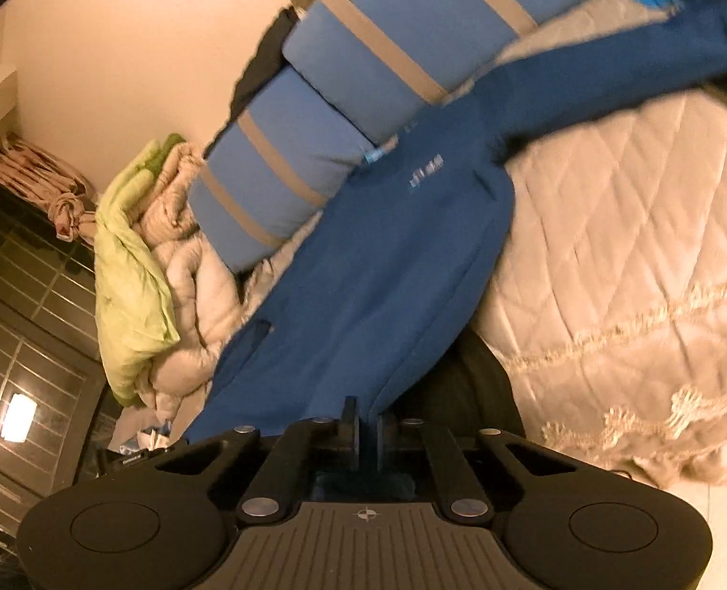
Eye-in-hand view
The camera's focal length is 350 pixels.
- Depth check: is point x=583, y=323 in front of point x=550, y=532 from the camera's point of view? (yes/no)
- No
- How far away does point x=553, y=220 sit from the point where this was shot? Use mm. Reply in plain English.
- The depth is 239 millimetres.
- I want to know how far point x=641, y=240 is from the camera. Use mm. Reply in plain English.
- That's 169 millimetres.
- What's the depth of point x=673, y=348 in this frame? Use mm. Reply in plain English.
- Its depth is about 139 millimetres.
- distance camera point x=589, y=398
Use mm. Reply in plain English.
- Roughly 190 millimetres.
- If I'm looking through this camera, how far away is point x=521, y=59? Use mm. Reply in plain English.
- 359 millimetres from the camera.
